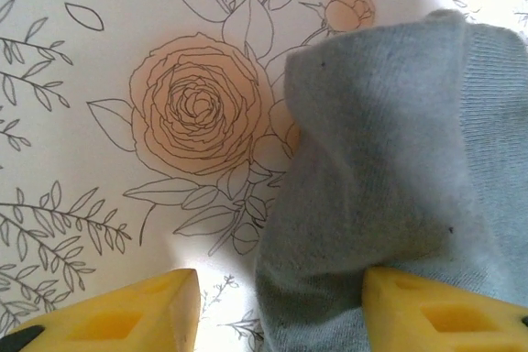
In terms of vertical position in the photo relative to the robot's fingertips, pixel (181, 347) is further down.
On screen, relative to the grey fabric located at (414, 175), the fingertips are lower.
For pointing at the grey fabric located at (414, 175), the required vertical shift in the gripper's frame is up.
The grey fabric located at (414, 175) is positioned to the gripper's right.
